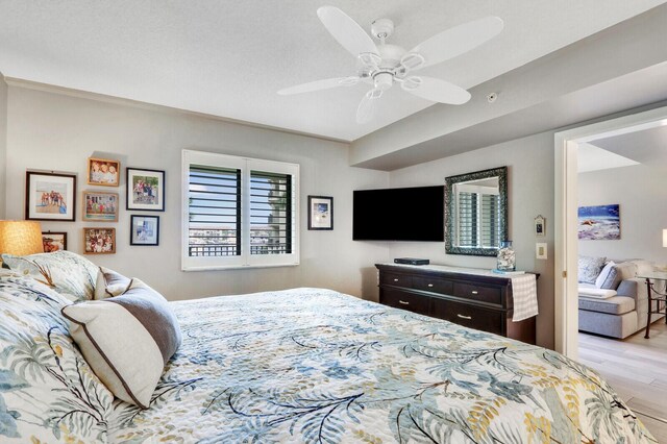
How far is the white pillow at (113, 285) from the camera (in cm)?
151.4
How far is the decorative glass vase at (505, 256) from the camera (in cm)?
320.9
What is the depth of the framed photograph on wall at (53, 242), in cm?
286.1
